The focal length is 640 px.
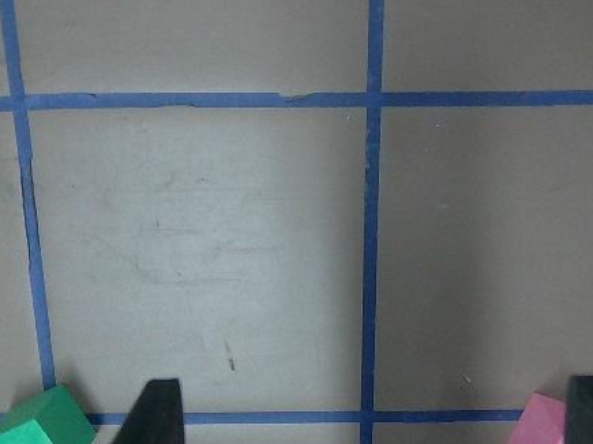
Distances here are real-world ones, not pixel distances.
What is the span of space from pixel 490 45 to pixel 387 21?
69 mm

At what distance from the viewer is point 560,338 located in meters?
0.461

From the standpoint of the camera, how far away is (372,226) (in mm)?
448

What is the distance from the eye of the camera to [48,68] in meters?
0.432

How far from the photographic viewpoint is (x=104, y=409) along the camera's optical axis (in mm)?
488

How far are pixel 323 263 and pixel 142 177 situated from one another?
0.139 m

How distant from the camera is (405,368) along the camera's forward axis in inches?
18.56

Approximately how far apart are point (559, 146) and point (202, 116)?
9.60 inches

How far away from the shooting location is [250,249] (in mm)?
455

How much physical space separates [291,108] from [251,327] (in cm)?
16.1

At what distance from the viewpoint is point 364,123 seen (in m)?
0.432

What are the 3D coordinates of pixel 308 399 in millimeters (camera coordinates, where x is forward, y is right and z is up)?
(480, 9, -135)

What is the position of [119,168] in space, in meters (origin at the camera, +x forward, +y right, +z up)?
(0.445, -0.121, 0.037)

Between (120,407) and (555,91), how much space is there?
388mm

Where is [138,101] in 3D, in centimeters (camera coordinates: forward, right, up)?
(43.4, -10.6, 8.1)

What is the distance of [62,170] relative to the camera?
447mm

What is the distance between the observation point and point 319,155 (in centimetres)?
43.8

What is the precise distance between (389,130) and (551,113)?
0.110 m

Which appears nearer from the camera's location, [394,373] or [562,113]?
[562,113]

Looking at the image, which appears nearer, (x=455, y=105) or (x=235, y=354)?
(x=455, y=105)
